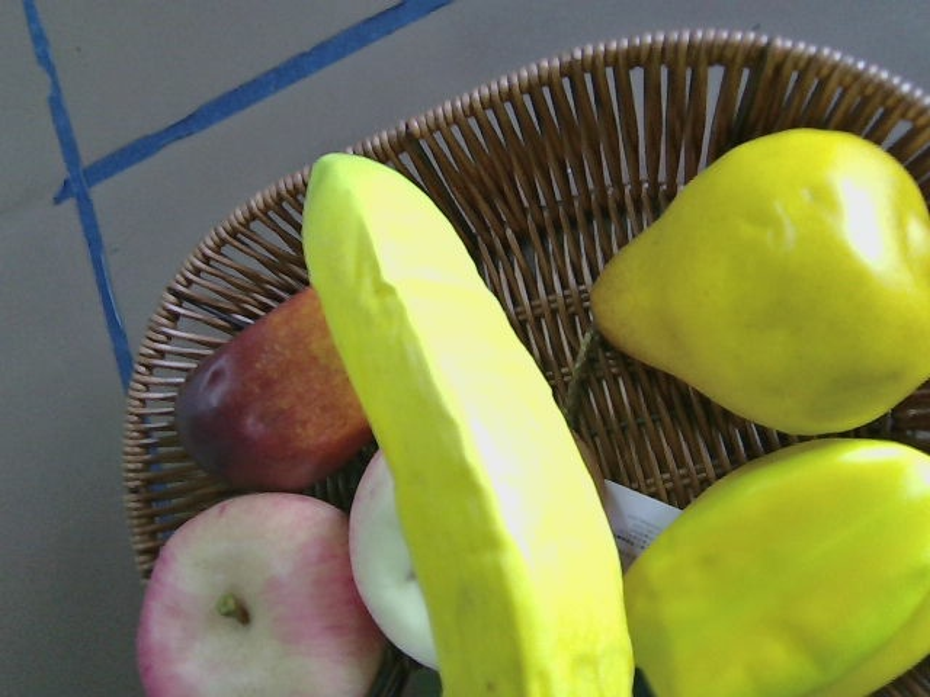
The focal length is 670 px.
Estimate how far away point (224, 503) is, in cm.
22.4
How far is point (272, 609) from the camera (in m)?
0.199
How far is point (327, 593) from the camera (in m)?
0.201
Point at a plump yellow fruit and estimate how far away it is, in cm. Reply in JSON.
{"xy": [509, 536], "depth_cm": 10.2}
